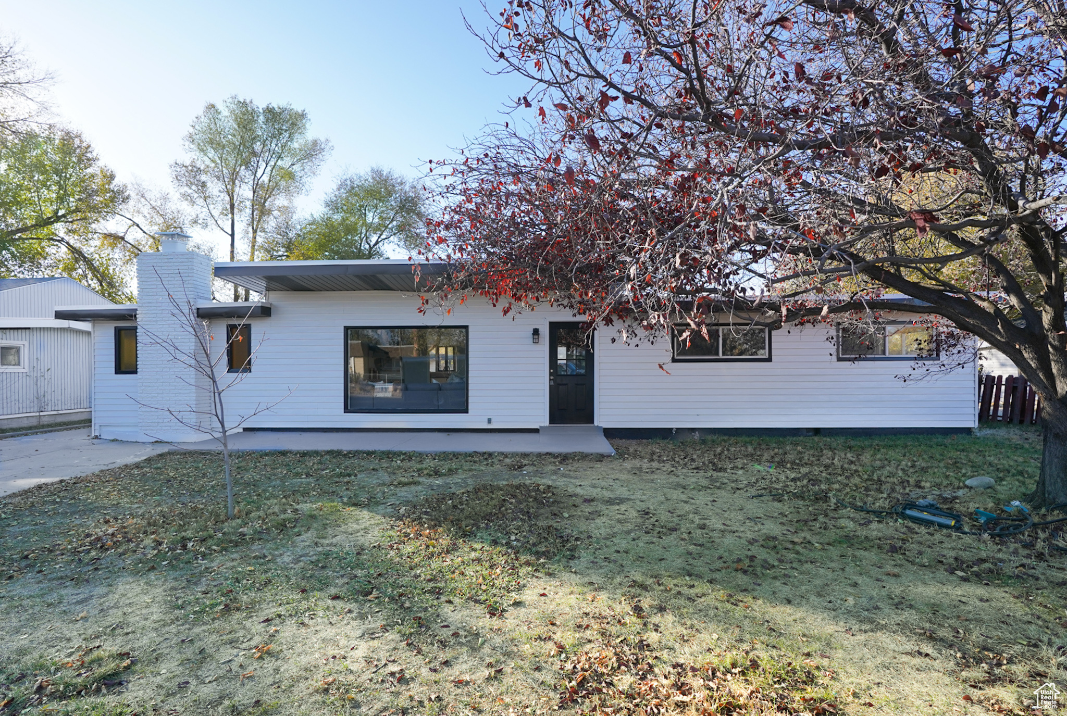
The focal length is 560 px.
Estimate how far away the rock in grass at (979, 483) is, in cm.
619.9
